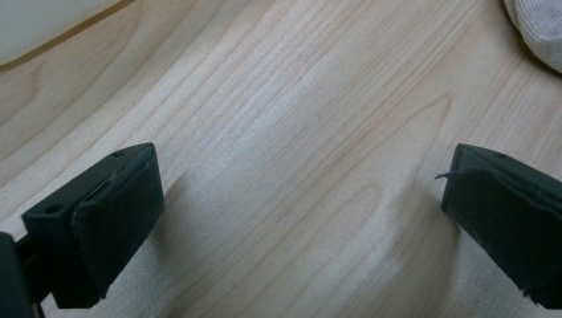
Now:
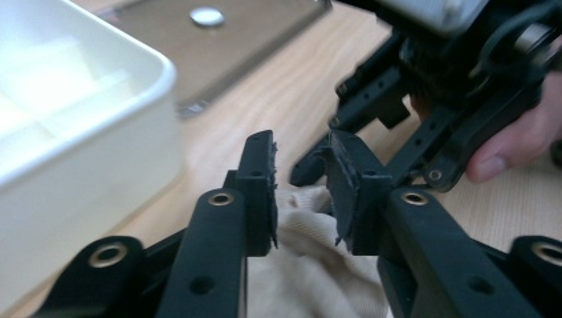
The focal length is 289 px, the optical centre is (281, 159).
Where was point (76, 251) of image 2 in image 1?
out of view
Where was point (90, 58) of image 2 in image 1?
out of view
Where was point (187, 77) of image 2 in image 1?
out of view
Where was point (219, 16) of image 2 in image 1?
out of view
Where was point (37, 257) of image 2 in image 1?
out of view
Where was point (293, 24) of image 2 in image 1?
out of view
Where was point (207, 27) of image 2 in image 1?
out of view
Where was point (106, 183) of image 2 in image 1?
out of view
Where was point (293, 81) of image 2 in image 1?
out of view
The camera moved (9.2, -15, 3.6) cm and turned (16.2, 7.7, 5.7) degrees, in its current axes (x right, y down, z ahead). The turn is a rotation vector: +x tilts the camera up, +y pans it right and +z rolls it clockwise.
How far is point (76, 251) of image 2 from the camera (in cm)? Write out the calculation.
In image 1: out of view, so can't triangulate
Depth ≈ 15.3 cm
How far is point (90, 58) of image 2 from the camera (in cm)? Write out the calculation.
In image 1: out of view, so can't triangulate
Depth ≈ 22.0 cm
